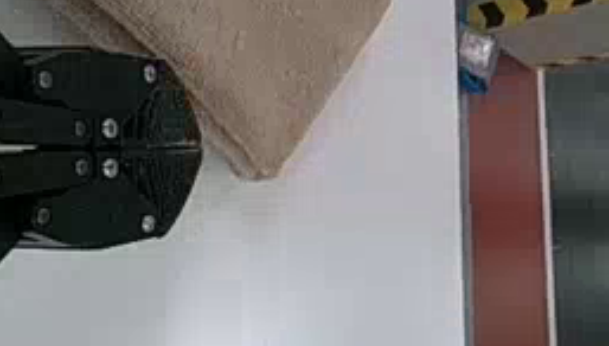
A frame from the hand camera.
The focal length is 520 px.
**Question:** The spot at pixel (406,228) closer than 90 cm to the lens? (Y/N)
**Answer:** Y

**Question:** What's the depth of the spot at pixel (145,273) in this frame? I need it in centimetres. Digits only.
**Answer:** 25.2

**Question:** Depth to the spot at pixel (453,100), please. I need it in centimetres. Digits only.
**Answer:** 45.5

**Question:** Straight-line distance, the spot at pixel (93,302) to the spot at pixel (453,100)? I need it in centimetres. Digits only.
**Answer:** 33.7

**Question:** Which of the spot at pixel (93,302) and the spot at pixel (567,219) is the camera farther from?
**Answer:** spot at pixel (567,219)

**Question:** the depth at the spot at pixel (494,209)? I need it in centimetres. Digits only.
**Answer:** 249.6

